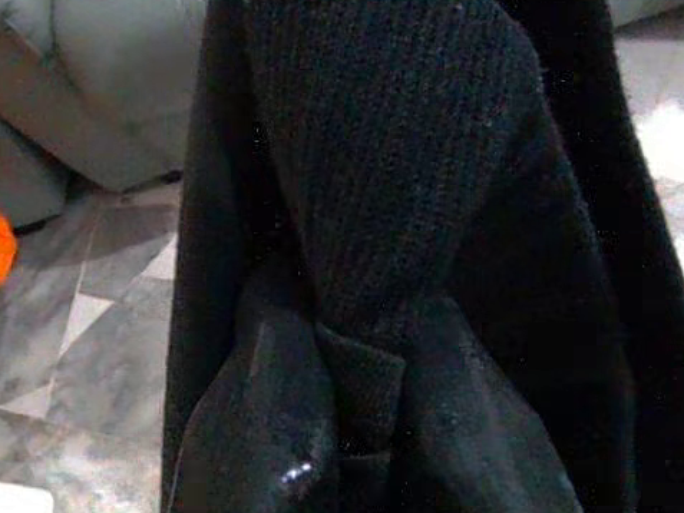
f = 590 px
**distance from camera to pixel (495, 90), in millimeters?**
61 millimetres

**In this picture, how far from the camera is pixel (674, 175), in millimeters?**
895 millimetres

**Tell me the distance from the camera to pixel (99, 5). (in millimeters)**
800 millimetres

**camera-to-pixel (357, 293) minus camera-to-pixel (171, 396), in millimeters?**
-36 millimetres

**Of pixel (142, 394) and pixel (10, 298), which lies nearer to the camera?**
pixel (142, 394)

